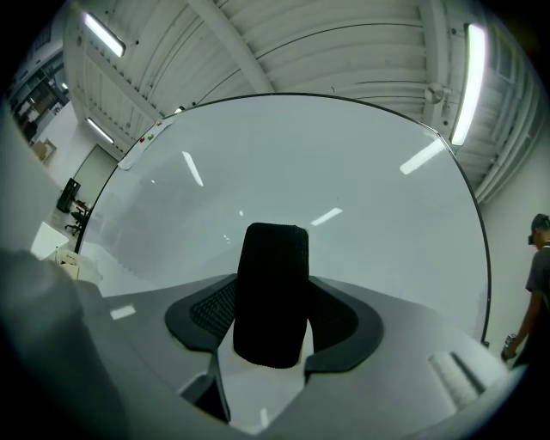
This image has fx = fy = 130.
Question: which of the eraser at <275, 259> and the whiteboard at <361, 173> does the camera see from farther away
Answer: the whiteboard

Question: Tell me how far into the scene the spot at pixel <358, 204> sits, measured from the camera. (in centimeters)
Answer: 13.3 cm

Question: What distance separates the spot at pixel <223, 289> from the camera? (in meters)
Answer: 0.068 m

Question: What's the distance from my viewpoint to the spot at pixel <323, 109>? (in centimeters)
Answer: 20.9 cm

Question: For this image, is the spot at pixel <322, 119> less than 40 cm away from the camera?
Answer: yes

